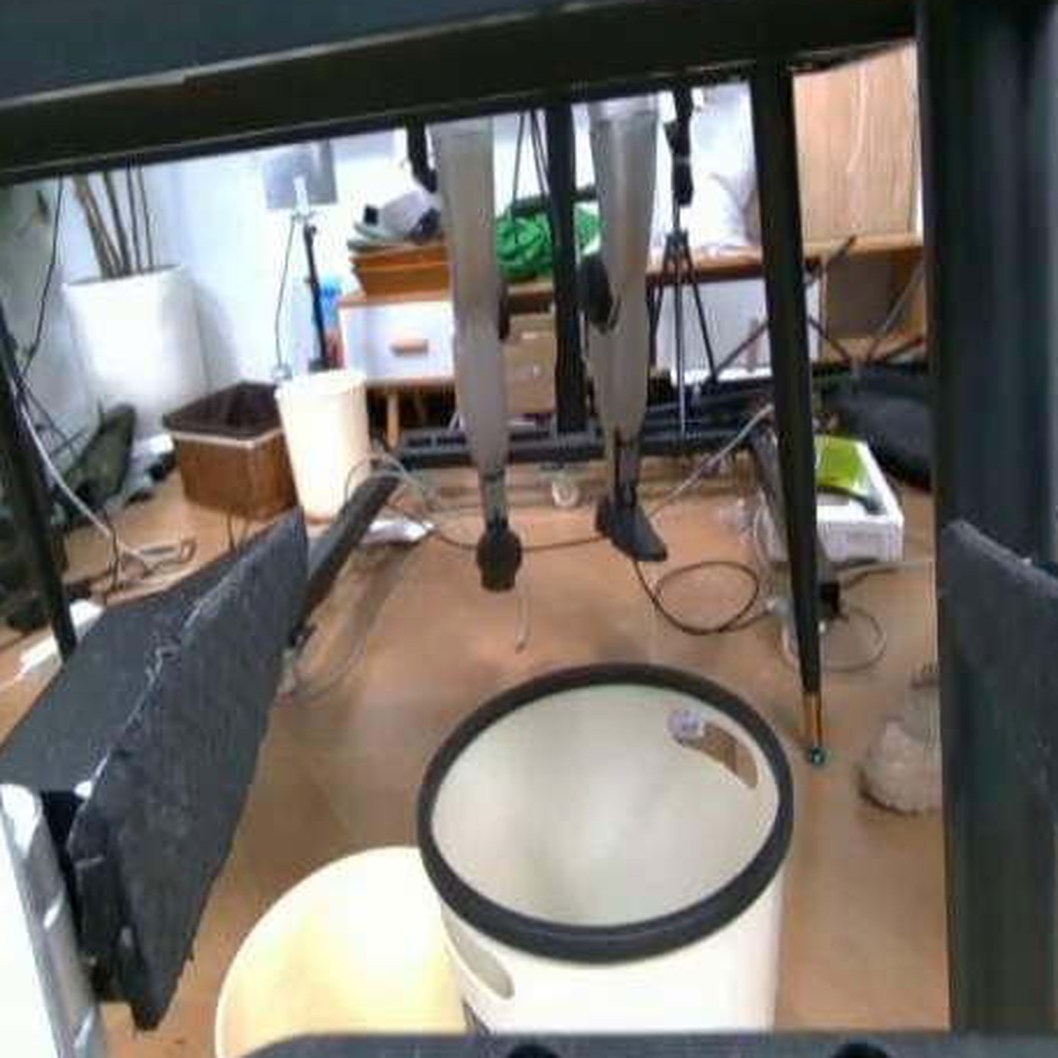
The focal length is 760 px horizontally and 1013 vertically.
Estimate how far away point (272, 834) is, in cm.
115.8
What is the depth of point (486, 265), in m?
1.155
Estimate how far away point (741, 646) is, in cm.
146.1
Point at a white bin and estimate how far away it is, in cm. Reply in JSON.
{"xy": [606, 813], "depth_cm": 58.5}
